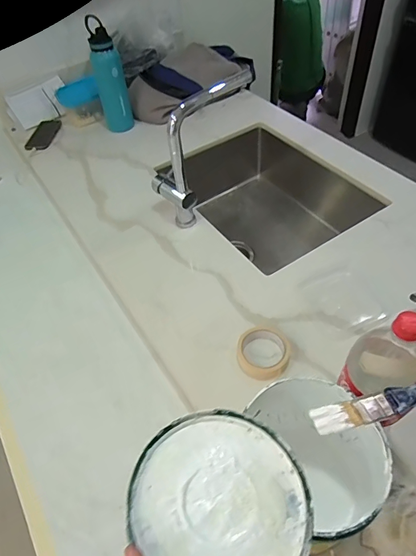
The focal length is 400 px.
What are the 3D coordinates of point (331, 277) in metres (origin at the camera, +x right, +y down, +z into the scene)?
(0.270, -0.002, 0.868)

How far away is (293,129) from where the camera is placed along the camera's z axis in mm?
1260

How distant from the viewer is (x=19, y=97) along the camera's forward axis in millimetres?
1456

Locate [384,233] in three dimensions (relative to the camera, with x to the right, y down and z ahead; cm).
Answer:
(41.4, -10.4, 93.1)

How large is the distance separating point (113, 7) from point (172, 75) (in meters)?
0.307

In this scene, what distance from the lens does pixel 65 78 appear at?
58.70 inches

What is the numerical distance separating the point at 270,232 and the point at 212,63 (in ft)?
2.486

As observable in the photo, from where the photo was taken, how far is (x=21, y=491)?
0.650m

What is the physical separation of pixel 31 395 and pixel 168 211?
0.580m

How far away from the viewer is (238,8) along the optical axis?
1754 mm

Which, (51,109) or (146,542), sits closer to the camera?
(146,542)

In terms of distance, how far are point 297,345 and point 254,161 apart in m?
0.833

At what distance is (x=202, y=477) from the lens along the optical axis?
39.2 cm

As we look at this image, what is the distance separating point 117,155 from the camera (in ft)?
4.245

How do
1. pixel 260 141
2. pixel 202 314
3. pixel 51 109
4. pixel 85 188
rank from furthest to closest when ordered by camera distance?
pixel 51 109 → pixel 260 141 → pixel 85 188 → pixel 202 314

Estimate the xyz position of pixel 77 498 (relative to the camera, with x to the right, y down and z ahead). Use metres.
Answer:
(-0.212, 0.358, 0.646)

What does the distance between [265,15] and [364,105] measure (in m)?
1.088

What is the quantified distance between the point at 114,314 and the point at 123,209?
0.346 m

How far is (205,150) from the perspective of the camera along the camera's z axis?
138.1 cm

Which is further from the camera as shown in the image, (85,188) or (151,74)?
(151,74)

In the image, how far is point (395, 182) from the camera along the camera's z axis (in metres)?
1.020

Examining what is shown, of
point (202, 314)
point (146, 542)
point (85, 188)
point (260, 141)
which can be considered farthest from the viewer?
point (260, 141)

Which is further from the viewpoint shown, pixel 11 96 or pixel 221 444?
pixel 11 96
